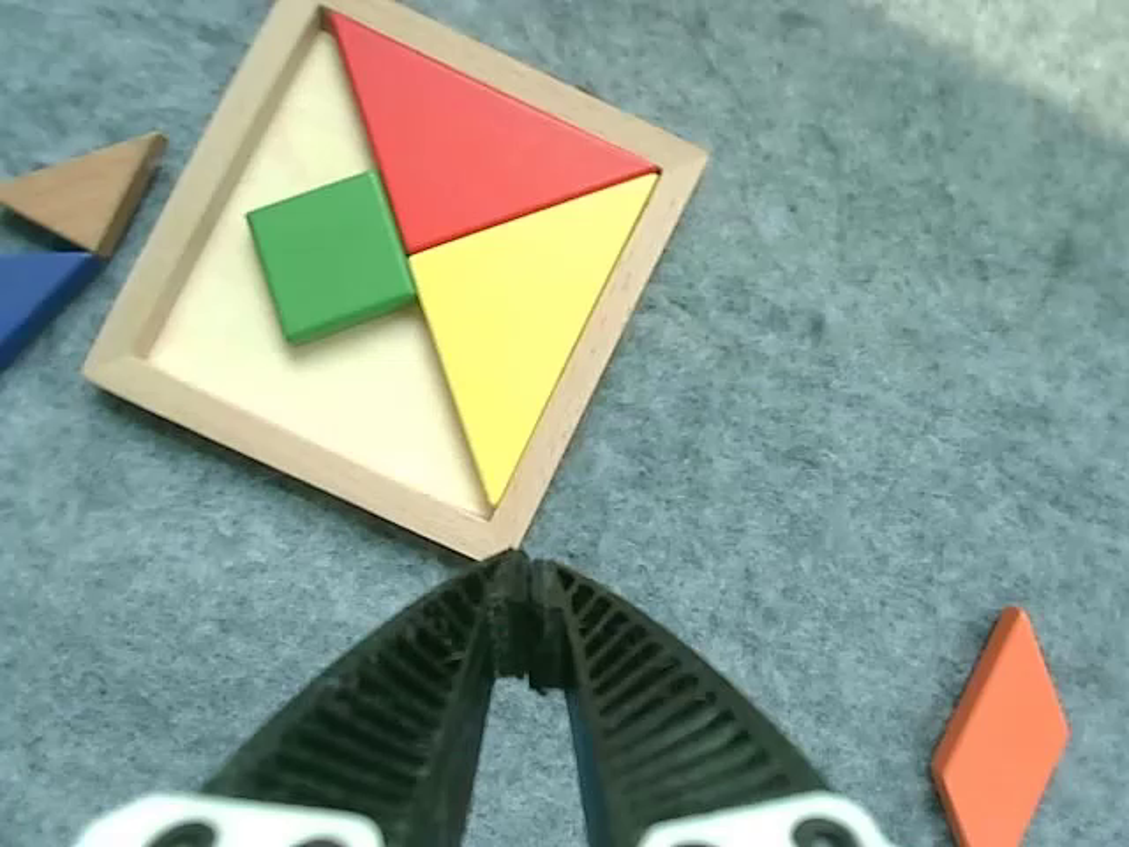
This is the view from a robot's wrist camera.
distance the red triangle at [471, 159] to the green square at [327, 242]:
0.043 m.
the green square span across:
0.035 m.
